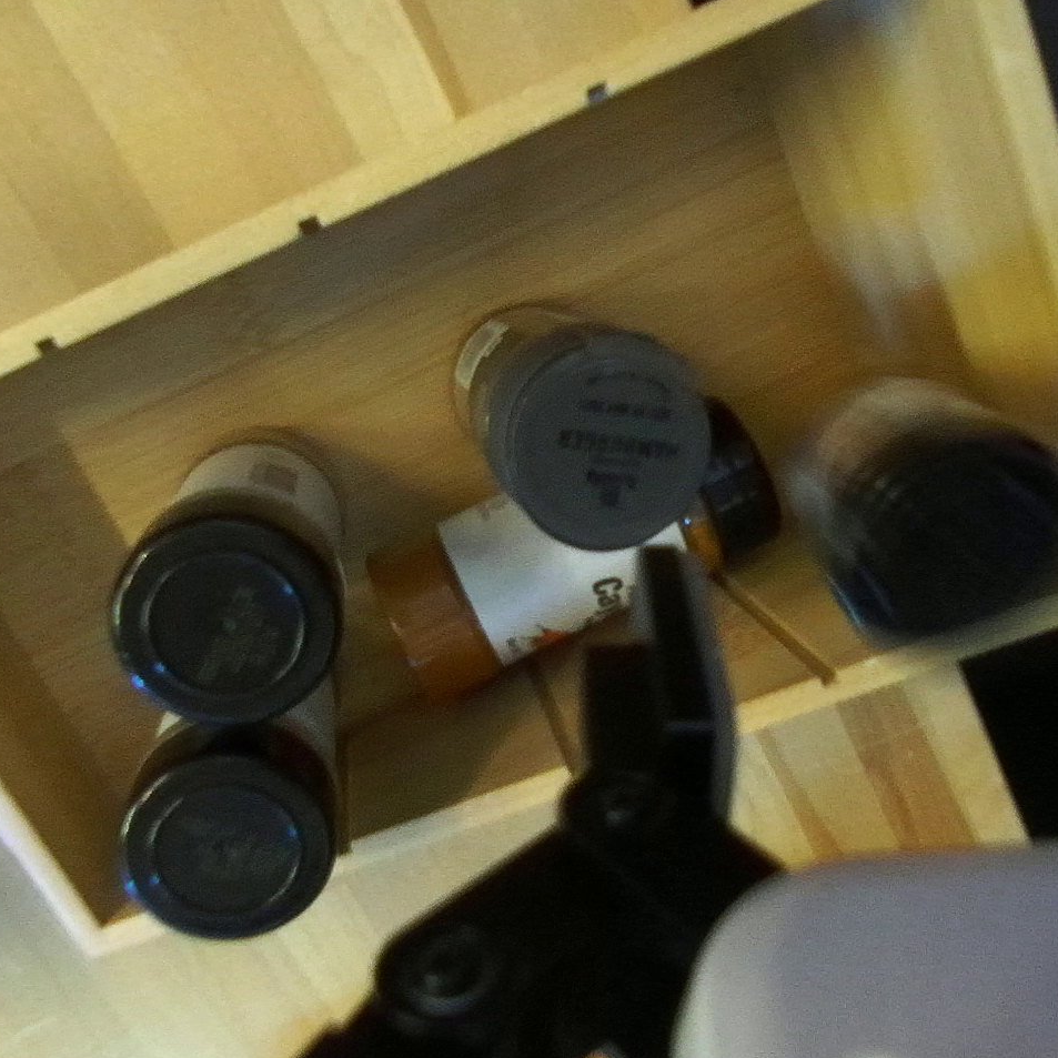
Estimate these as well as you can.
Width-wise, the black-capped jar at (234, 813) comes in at 0.04 m.
